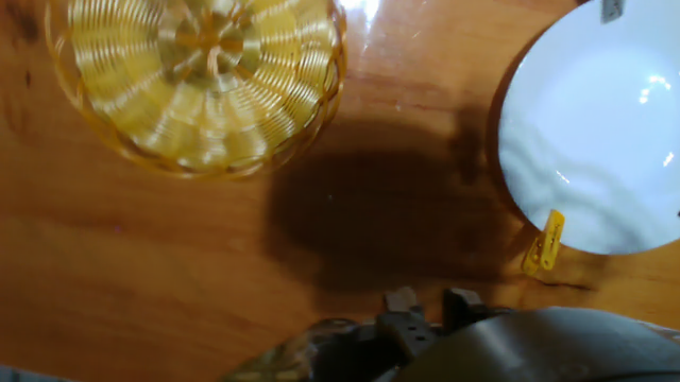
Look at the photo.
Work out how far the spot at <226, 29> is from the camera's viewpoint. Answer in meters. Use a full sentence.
Relative to the camera, the spot at <226, 29> sits at a depth of 0.372 meters.
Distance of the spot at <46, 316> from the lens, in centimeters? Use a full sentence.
In this image, the depth of the spot at <46, 316> is roughly 45.5 centimeters.
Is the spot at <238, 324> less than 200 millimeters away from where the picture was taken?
no
